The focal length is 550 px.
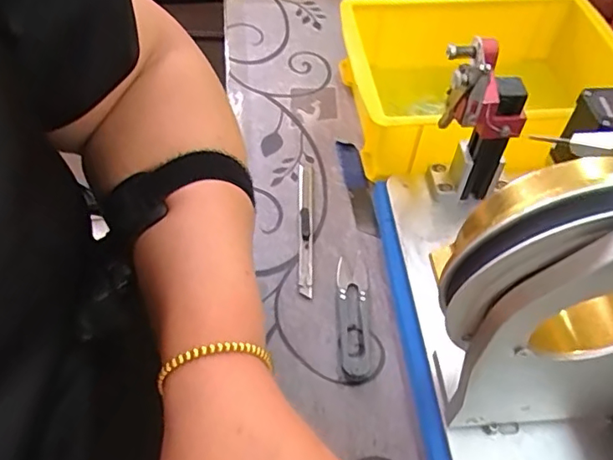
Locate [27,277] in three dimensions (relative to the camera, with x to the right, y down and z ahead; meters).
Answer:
(-0.116, 0.020, 0.230)

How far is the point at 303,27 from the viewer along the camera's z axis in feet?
2.217

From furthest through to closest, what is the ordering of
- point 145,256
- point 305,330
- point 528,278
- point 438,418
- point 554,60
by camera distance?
point 554,60 → point 305,330 → point 438,418 → point 145,256 → point 528,278

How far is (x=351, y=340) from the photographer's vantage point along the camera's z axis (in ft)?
1.292

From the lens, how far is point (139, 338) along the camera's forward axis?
1.053 ft

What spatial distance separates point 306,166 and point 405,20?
196mm

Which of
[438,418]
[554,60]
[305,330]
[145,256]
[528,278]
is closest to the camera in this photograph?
[528,278]

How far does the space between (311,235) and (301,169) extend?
8.1 cm

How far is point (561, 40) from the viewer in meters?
0.576

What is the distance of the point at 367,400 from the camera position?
365 mm

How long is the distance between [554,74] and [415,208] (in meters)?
0.302

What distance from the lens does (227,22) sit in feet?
2.188

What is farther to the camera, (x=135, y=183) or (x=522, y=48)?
(x=522, y=48)

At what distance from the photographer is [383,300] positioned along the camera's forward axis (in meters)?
0.411

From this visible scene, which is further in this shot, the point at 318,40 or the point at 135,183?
the point at 318,40

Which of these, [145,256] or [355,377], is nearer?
[145,256]

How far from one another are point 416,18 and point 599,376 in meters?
0.408

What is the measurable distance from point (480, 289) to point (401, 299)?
0.541ft

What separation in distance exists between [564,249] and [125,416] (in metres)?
0.235

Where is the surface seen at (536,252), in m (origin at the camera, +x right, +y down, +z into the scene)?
(0.087, 0.008, 0.210)

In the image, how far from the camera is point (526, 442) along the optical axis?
329 mm

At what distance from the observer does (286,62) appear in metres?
0.611

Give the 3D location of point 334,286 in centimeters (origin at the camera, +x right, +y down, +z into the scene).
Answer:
(2.2, 4.3, 41.8)
